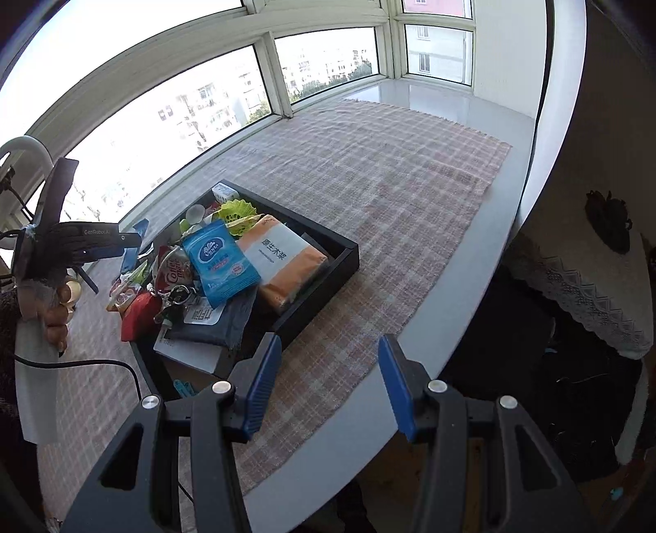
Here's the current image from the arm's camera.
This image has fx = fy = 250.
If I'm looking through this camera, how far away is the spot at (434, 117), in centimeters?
I'd estimate 61.9 centimeters.
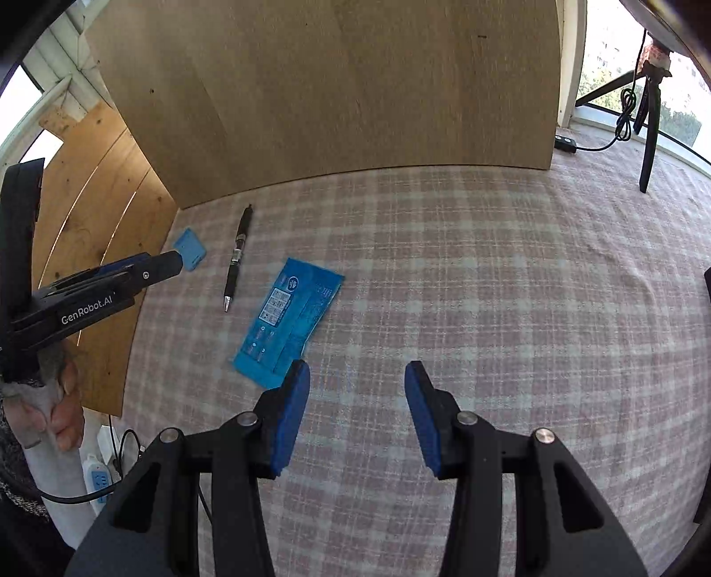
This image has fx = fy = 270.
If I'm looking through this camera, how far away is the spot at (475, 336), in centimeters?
I'd estimate 19.2 centimeters.
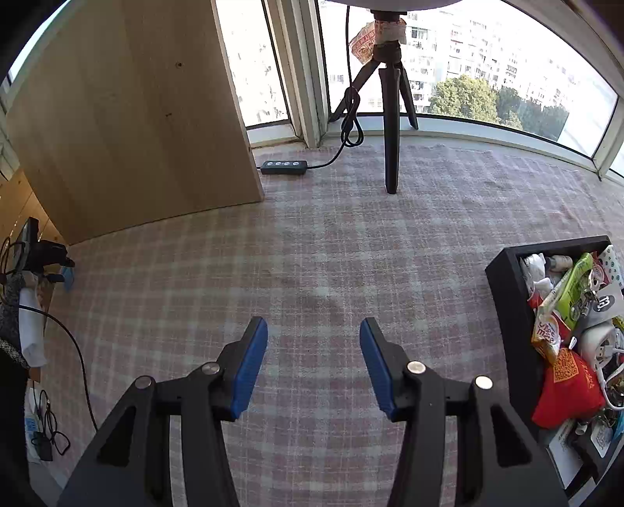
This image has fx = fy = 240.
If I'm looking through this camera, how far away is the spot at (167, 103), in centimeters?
I'd estimate 18.9 centimeters.
